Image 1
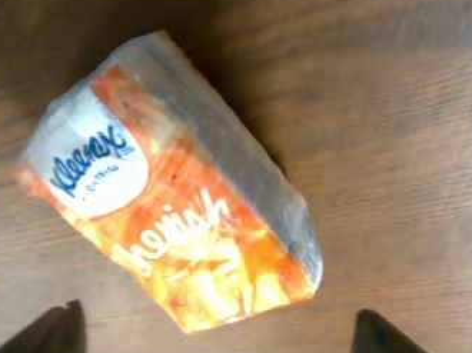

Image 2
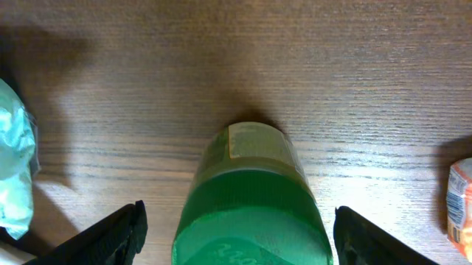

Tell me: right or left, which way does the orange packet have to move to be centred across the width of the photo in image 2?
Left
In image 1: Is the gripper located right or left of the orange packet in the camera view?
Right
